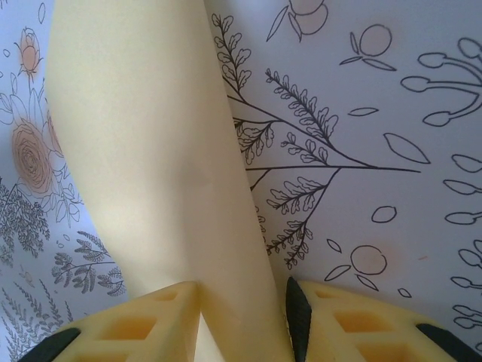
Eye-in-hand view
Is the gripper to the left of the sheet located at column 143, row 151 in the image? no
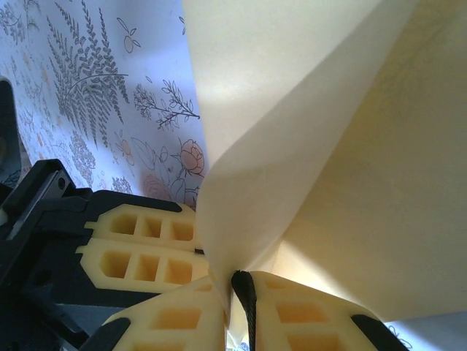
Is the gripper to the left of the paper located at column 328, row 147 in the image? yes
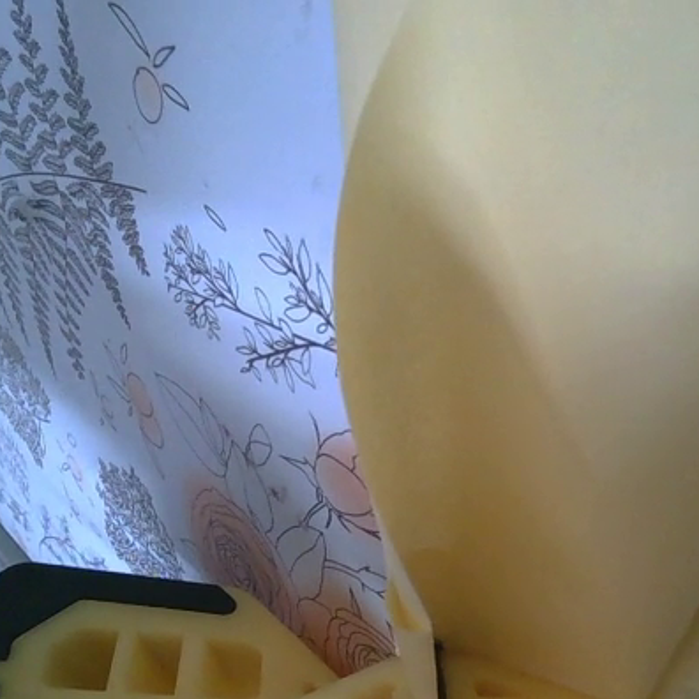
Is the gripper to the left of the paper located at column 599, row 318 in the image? yes
